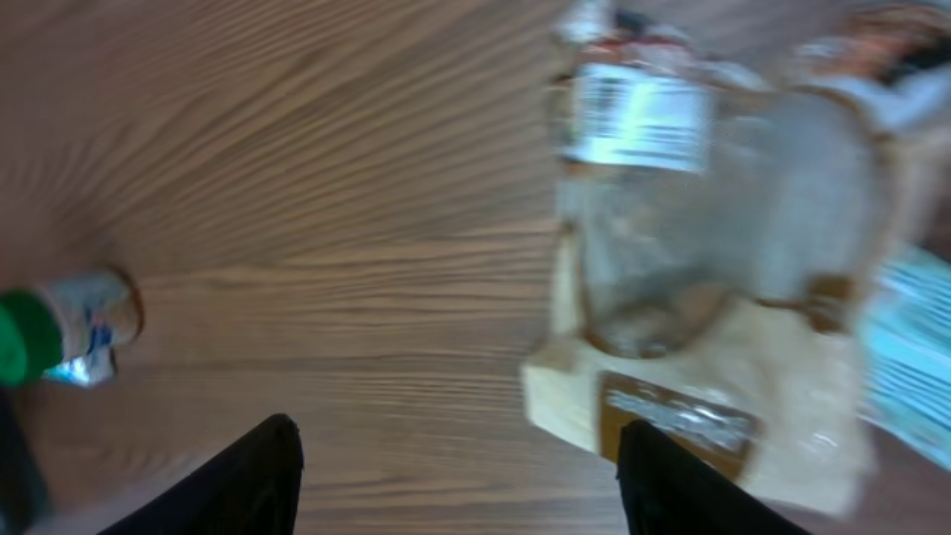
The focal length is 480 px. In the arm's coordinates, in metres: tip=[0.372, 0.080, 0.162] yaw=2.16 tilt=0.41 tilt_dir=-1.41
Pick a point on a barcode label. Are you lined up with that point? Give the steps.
Barcode label: at (645, 112)
Spot straight below the gripper: (592, 256)
Gap right in the picture ≈ 0.021 m
Gap up in the picture ≈ 0.068 m
Picture right, in the arm's axes = (cos(yaw), sin(yaw)) = (cos(2.16), sin(2.16)) = (-0.556, 0.831)
Picture up, in the arm's axes = (-sin(yaw), cos(yaw)) = (-0.831, -0.556)
Move = gap right × picture right + gap up × picture up = 0.021 × (-0.556, 0.831) + 0.068 × (-0.831, -0.556) = (-0.068, -0.020) m
Goal = tip + move = (0.372, 0.080) + (-0.068, -0.020) = (0.304, 0.060) m
Distance to move = √((-0.068)² + (-0.020)²) = 0.071 m
Lined up (within 0.02 m)? 0.071 ≥ 0.02, so no
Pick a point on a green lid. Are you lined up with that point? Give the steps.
Green lid: at (31, 341)
Spot straight below the gripper: (592, 256)
Gap right in the picture ≈ -0.366 m
Gap up in the picture ≈ -0.080 m
Picture right, in the arm's axes = (cos(yaw), sin(yaw)) = (cos(2.16), sin(2.16)) = (-0.556, 0.831)
Picture up, in the arm's axes = (-sin(yaw), cos(yaw)) = (-0.831, -0.556)
Move = gap right × picture right + gap up × picture up = -0.366 × (-0.556, 0.831) + (-0.080) × (-0.831, -0.556) = (0.270, -0.260) m
Goal = tip + move = (0.372, 0.080) + (0.270, -0.260) = (0.642, -0.180) m
Distance to move = √(0.270² + (-0.260)²) = 0.375 m
Lined up (within 0.02 m)? 0.375 ≥ 0.02, so no
